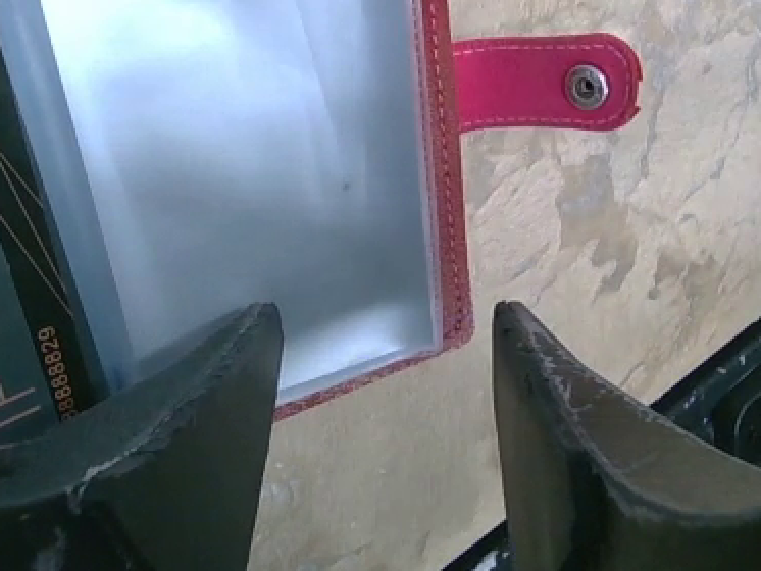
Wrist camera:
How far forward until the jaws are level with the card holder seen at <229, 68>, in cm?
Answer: ~2.6 cm
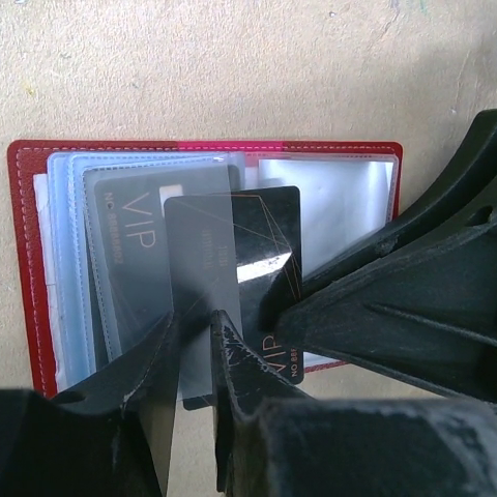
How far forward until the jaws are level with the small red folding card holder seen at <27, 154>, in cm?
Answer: ~3.1 cm
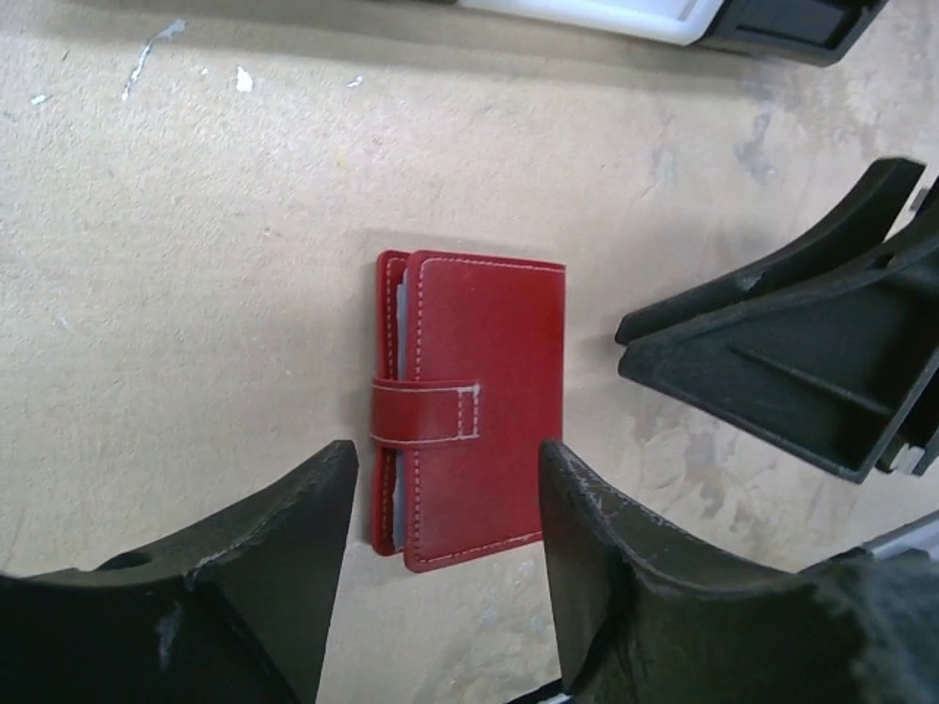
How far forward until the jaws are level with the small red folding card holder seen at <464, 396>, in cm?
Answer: ~3.7 cm
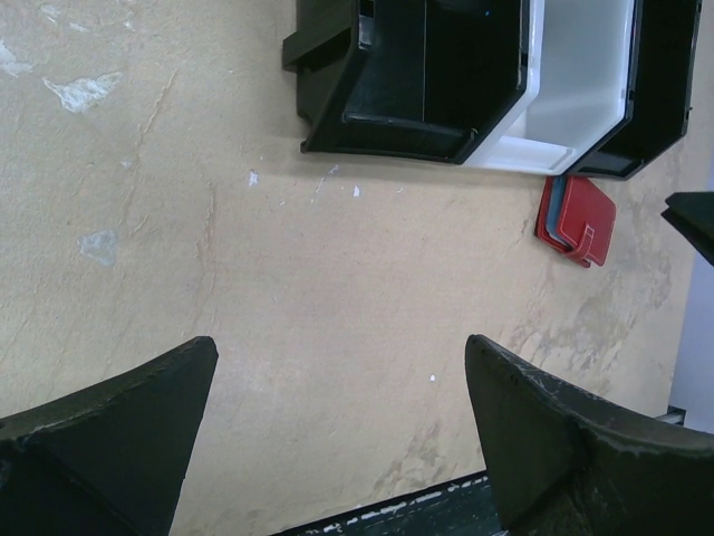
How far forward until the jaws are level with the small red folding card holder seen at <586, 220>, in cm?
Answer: ~23.1 cm
